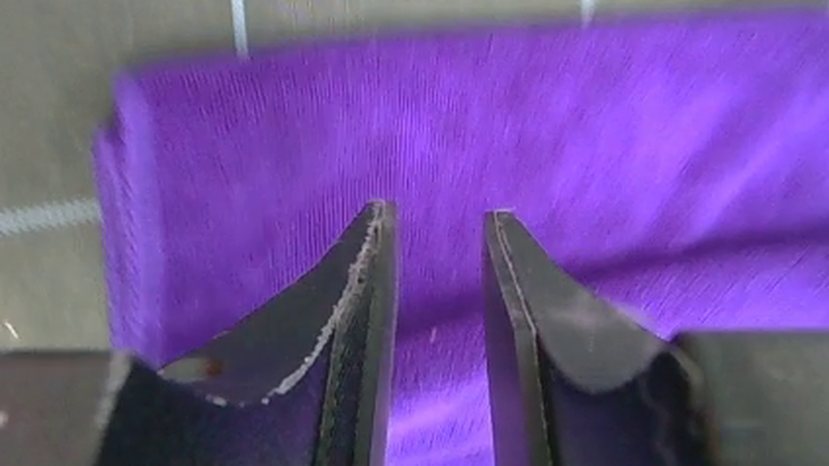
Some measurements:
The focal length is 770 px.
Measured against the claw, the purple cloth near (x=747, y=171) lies right.
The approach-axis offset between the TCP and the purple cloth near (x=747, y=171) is 64 mm.
